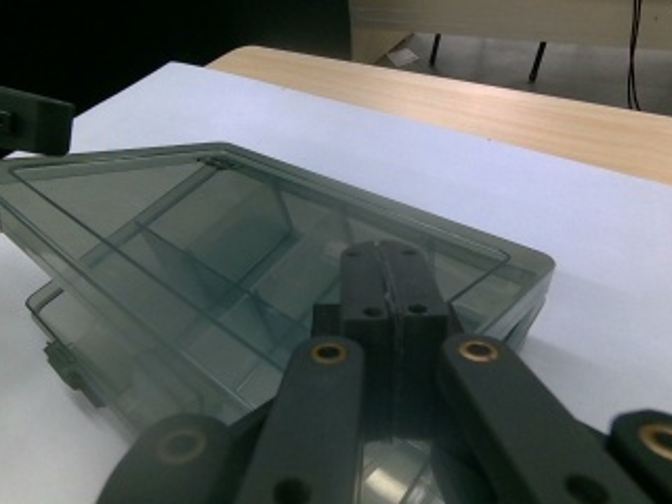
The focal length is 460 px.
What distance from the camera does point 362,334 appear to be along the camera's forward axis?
0.078 meters

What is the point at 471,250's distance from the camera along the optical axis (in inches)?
7.23

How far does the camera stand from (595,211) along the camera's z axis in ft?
0.795

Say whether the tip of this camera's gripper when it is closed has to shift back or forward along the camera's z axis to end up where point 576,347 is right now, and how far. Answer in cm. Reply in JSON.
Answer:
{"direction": "forward", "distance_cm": 8.0}

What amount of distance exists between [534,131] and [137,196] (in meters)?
0.279

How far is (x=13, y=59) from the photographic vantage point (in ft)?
2.189

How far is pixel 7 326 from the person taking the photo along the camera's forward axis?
268 mm

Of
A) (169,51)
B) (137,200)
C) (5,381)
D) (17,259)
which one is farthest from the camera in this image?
(169,51)

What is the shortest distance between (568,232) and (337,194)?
122mm

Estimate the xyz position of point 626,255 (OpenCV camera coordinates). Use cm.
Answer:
(14.1, 0.2, 21.9)

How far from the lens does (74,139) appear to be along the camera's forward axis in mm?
429

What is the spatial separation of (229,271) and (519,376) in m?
0.142

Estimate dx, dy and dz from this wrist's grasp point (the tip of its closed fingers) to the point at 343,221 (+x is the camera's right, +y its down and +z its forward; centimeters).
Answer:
(-0.6, -2.1, 10.4)

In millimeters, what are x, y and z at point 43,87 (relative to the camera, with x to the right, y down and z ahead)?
(-458, -258, 710)

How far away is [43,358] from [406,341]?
9.55 inches

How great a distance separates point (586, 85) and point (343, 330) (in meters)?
1.801

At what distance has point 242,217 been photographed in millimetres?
220

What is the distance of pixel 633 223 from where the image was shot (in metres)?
0.232

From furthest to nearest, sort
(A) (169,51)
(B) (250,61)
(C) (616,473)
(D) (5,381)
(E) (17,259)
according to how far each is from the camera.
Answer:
(A) (169,51)
(B) (250,61)
(E) (17,259)
(D) (5,381)
(C) (616,473)

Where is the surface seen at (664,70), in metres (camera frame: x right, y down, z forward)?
(1.074, -0.594, 1.474)

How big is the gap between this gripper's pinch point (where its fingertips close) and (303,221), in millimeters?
110

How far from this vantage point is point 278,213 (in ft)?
0.731

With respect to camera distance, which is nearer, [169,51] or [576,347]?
[576,347]

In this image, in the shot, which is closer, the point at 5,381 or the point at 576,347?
the point at 576,347

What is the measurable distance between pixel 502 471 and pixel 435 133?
29.5 cm

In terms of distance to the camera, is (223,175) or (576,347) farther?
(223,175)

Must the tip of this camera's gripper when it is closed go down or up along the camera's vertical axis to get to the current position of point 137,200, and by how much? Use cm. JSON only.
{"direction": "up", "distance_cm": 3.0}
